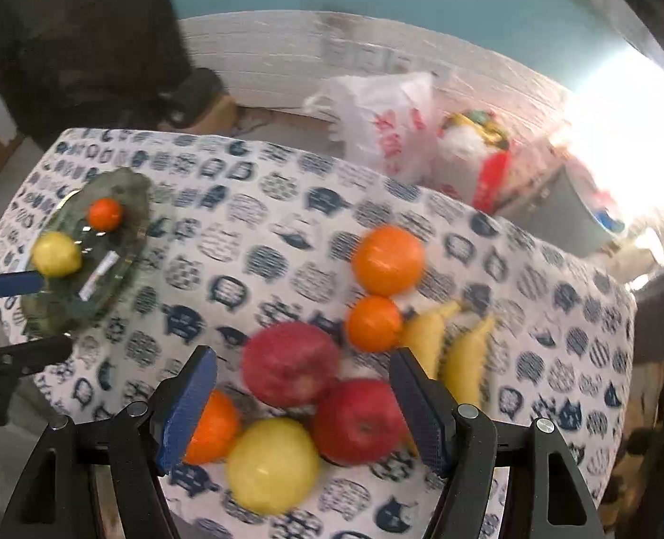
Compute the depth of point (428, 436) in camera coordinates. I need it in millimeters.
73 millimetres.
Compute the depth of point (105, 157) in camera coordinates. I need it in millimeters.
367 millimetres.
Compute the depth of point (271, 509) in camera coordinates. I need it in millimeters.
147 millimetres.
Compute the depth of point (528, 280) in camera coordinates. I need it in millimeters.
268 millimetres.
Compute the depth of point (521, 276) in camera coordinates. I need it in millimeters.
271 millimetres.
